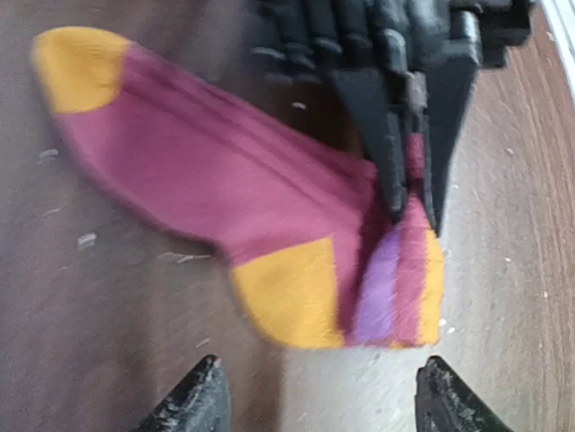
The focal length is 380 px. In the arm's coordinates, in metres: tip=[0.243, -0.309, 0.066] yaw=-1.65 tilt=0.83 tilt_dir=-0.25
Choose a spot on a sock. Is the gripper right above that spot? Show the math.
Sock: pixel (207, 166)
Spot straight below the gripper: (297, 359)
Offset right in the image ≈ -0.042 m
Offset up in the image ≈ 0.079 m
Image right, in the arm's axes = (cos(yaw), sin(yaw)) = (cos(-1.65), sin(-1.65)) = (-0.079, -0.997)
Image up, in the arm's axes = (-sin(yaw), cos(yaw)) = (0.997, -0.079)
Move = offset right × image right + offset up × image up = -0.042 × (-0.079, -0.997) + 0.079 × (0.997, -0.079) = (0.082, 0.036) m
Target = tip + move = (0.243, -0.309) + (0.082, 0.036) = (0.325, -0.273) m
Distance to move = √(0.082² + 0.036²) = 0.090 m
Lined up (within 0.02 m)? 0.090 ≥ 0.02, so no
